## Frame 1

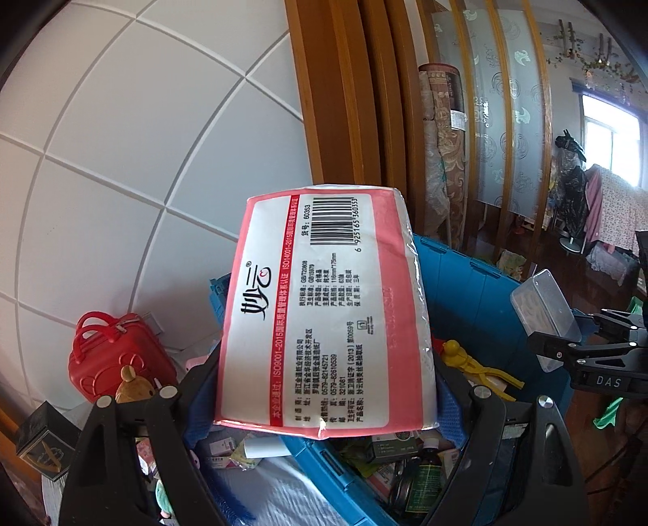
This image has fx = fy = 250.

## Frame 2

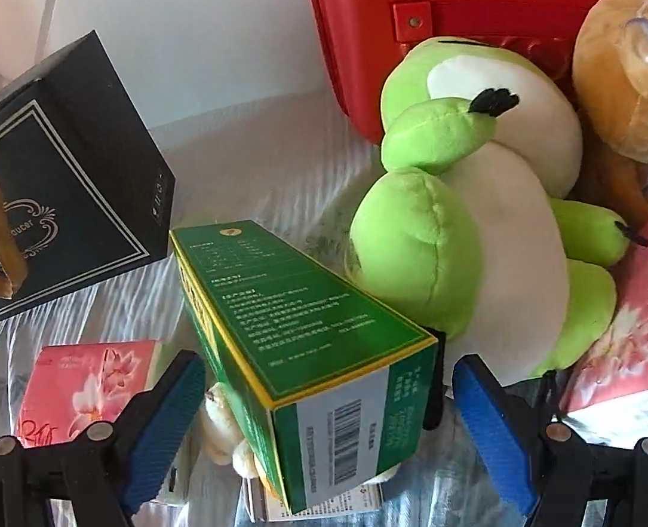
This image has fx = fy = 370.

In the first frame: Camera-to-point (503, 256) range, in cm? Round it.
Approx. 114 cm.
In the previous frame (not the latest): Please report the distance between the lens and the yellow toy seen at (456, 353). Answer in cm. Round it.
Approx. 42 cm.
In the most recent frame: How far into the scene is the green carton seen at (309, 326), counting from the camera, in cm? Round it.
Approx. 11 cm.
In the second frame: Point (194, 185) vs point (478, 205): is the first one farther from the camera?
Yes.
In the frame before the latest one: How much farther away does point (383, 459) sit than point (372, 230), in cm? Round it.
Approx. 18 cm.
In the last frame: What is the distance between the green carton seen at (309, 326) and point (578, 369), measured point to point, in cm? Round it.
Approx. 13 cm.
